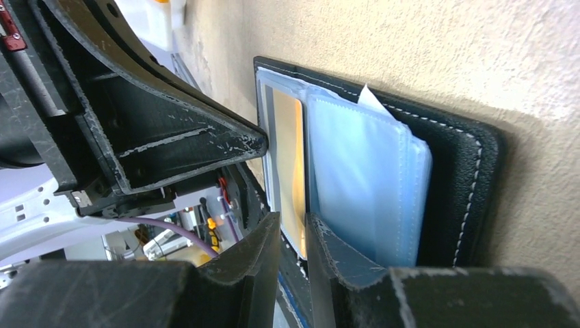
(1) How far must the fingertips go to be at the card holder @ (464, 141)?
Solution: around 0.096 metres
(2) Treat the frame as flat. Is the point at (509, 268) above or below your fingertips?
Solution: below
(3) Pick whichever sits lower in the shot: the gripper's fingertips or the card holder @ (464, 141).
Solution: the gripper's fingertips
